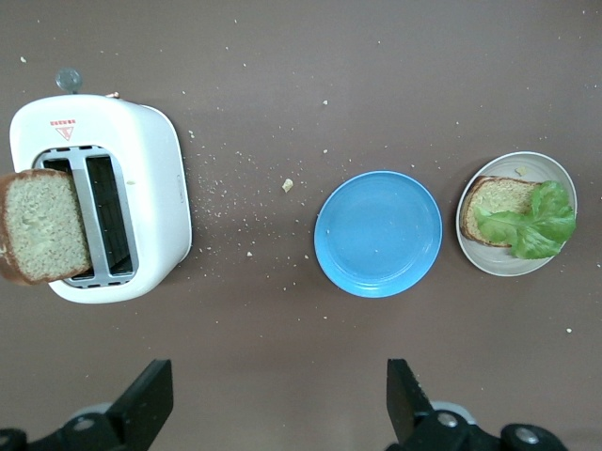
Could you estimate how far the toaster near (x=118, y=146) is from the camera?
Somewhere near 365 millimeters.
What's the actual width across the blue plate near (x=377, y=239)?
roughly 197 millimeters
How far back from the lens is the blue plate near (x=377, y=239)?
573 millimeters from the camera.
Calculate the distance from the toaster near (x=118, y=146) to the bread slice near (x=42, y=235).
Estimated: 109 millimeters.
